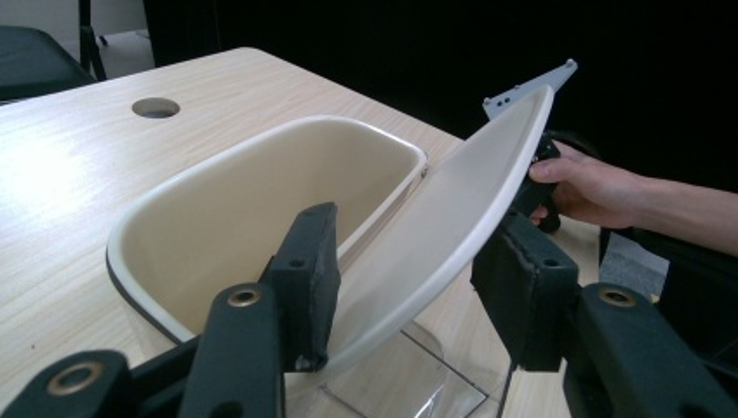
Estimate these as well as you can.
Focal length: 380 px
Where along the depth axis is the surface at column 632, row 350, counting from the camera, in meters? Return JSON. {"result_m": 0.057}
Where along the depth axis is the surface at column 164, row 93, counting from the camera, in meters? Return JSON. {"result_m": 0.472}
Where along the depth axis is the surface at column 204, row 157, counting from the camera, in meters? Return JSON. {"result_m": 0.393}
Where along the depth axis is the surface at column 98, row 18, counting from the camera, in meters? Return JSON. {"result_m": 1.584}
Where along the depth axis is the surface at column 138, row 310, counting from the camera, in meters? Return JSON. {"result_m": 0.115}
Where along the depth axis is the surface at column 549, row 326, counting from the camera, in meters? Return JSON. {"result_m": 0.076}
